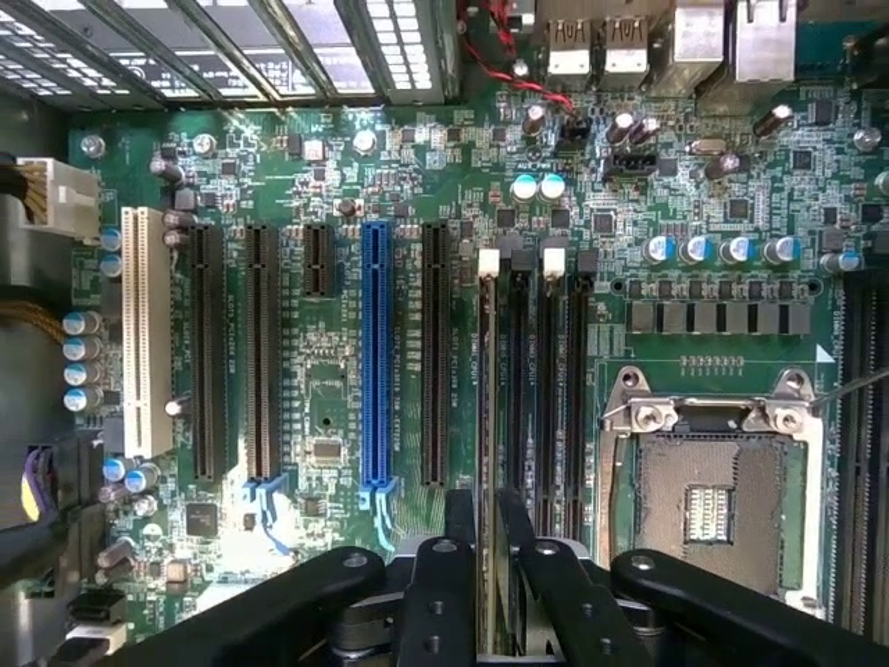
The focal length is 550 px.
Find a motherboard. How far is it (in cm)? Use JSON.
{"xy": [371, 311], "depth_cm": 18.6}
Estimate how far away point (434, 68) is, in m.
0.16
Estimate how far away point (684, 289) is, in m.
0.19
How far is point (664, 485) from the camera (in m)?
0.19
